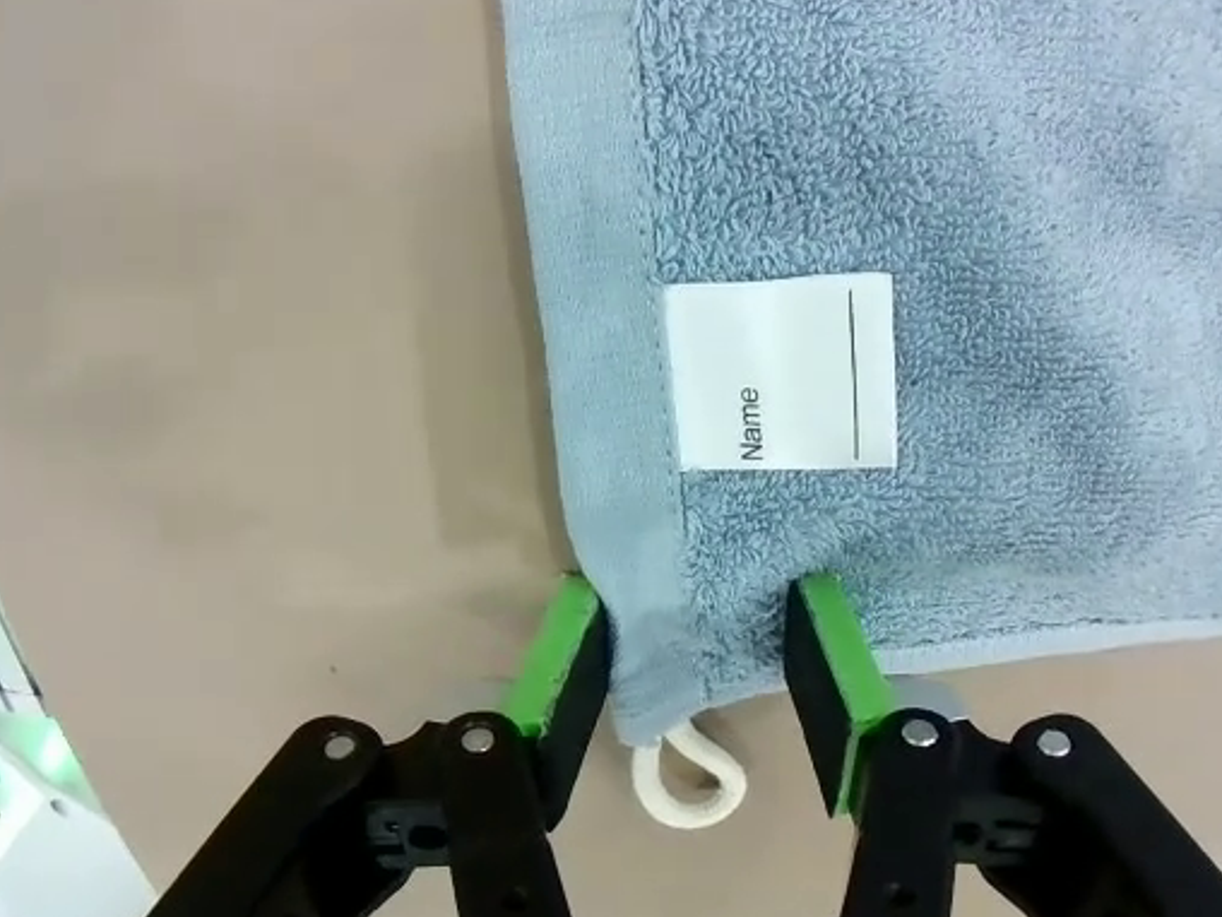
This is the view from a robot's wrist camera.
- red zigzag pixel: No red zigzag in this image
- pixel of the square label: [780, 371]
